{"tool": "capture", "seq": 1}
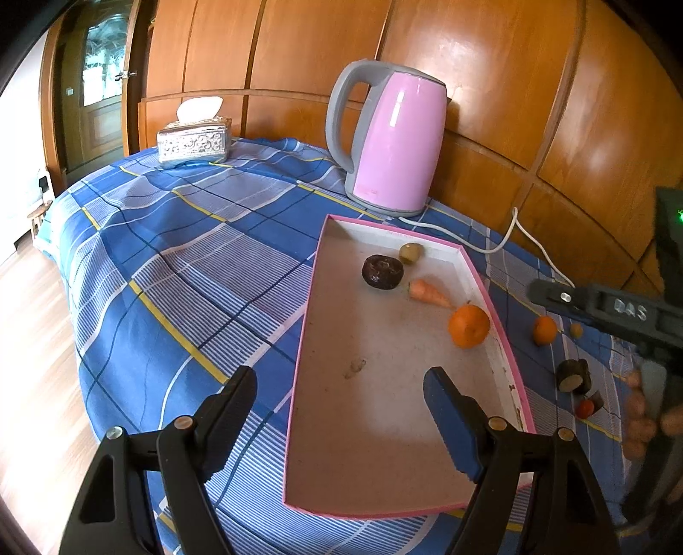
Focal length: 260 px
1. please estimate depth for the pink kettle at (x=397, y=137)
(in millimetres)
From the lens, the pink kettle at (x=397, y=137) is about 320 millimetres away.
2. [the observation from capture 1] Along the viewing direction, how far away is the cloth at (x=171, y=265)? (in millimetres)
The cloth at (x=171, y=265) sits 239 millimetres from the camera.
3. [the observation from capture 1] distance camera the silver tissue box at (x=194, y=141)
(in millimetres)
The distance between the lens and the silver tissue box at (x=194, y=141) is 433 millimetres.
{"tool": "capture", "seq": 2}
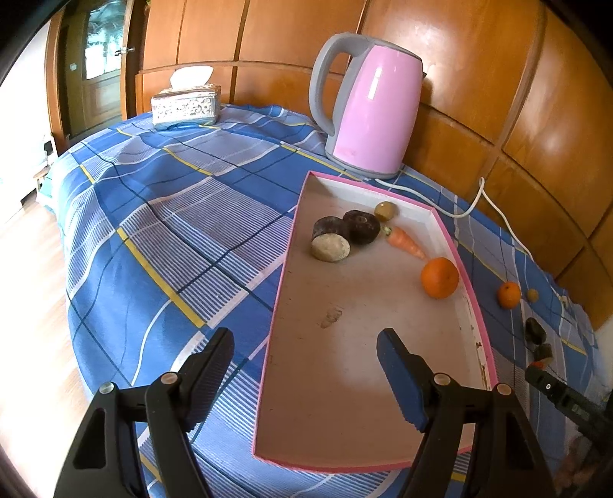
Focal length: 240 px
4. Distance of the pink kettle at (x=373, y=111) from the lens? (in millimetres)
The range from the camera to the pink kettle at (x=373, y=111) is 293 millimetres.
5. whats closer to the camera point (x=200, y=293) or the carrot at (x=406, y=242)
The nearer to the camera, of point (x=200, y=293) and the carrot at (x=406, y=242), is point (x=200, y=293).
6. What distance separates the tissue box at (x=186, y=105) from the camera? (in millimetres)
The tissue box at (x=186, y=105) appears at a camera distance of 406 millimetres.
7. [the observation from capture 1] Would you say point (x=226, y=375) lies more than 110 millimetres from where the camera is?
yep
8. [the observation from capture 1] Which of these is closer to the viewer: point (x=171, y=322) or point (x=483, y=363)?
Comparing how far point (x=171, y=322) and point (x=483, y=363) are from the camera, the nearer is point (x=171, y=322).
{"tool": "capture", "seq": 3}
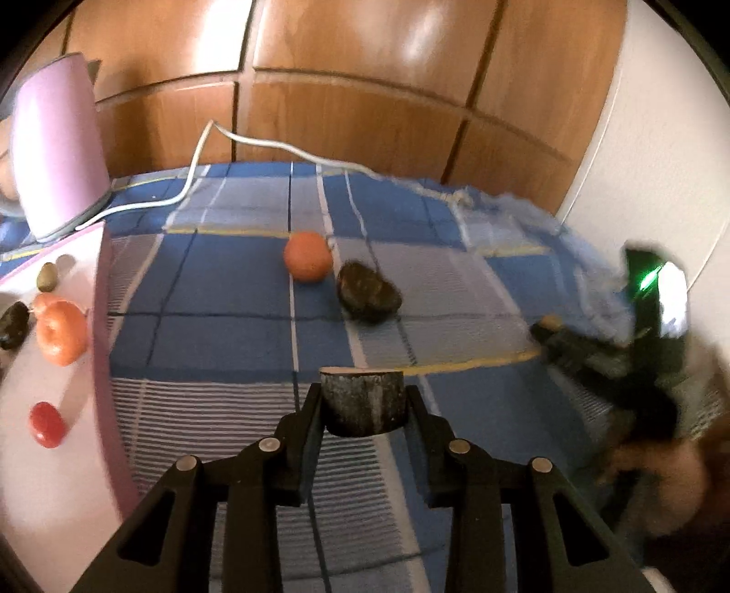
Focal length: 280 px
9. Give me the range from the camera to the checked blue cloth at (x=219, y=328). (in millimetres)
Measured from the camera, the checked blue cloth at (x=219, y=328) is 166 millimetres away.
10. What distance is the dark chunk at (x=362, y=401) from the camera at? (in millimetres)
The dark chunk at (x=362, y=401) appears at a camera distance of 93 millimetres.
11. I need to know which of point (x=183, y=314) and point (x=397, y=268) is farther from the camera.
Of point (x=183, y=314) and point (x=397, y=268), the more remote from the camera is point (x=397, y=268).
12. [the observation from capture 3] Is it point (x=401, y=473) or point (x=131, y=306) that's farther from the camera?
Of point (x=401, y=473) and point (x=131, y=306), the camera is farther from point (x=131, y=306).
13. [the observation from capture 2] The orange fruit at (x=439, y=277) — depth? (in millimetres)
Looking through the camera, the orange fruit at (x=439, y=277) is about 199 millimetres away.
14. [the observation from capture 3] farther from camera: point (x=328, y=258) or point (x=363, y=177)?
Between point (x=328, y=258) and point (x=363, y=177), the one lying at greater depth is point (x=363, y=177).
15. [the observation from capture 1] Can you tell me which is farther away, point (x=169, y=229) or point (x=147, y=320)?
Of the two, point (x=169, y=229) and point (x=147, y=320), the farther is point (x=169, y=229).
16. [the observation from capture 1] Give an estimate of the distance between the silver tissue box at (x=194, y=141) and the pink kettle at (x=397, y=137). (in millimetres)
From the silver tissue box at (x=194, y=141) to the pink kettle at (x=397, y=137) it is 428 millimetres.
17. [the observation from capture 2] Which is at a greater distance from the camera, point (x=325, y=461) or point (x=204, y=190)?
Of point (x=325, y=461) and point (x=204, y=190), the more distant from the viewpoint is point (x=204, y=190).
